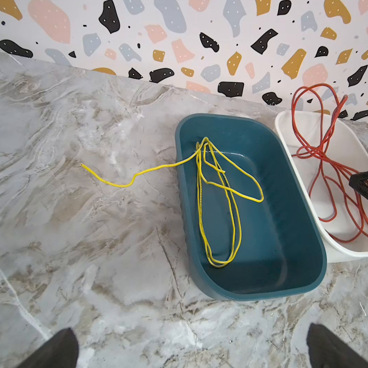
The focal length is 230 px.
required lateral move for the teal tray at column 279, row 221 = right
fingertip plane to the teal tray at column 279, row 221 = 0.234 m
